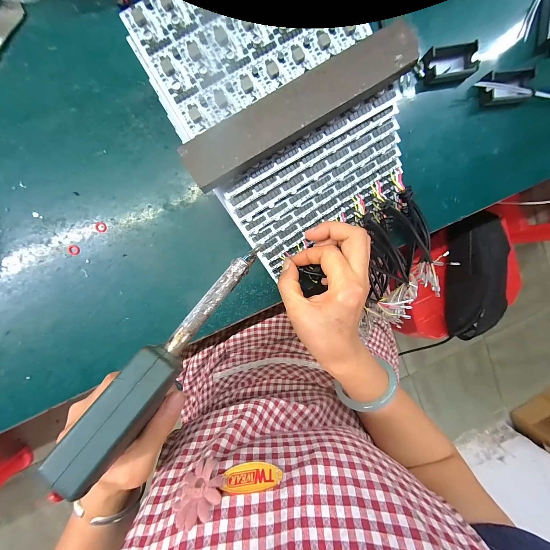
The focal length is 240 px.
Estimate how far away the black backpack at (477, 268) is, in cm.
50.7
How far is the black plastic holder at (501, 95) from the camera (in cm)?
26.6
